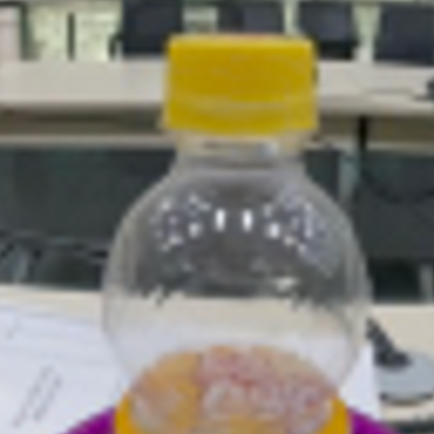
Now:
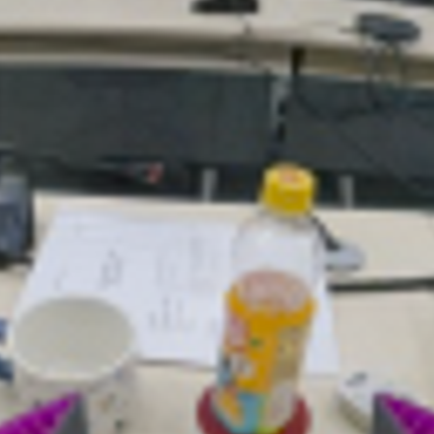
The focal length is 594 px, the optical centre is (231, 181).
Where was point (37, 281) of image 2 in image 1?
out of view
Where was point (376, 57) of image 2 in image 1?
out of view
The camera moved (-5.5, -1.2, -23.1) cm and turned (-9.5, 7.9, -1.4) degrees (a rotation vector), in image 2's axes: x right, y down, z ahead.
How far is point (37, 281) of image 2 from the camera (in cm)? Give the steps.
Match in image 1: out of view, so can't triangulate
Depth by eye ≈ 54.6 cm
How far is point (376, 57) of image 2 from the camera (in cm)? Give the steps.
Match in image 1: out of view, so can't triangulate
Depth by eye ≈ 168.6 cm
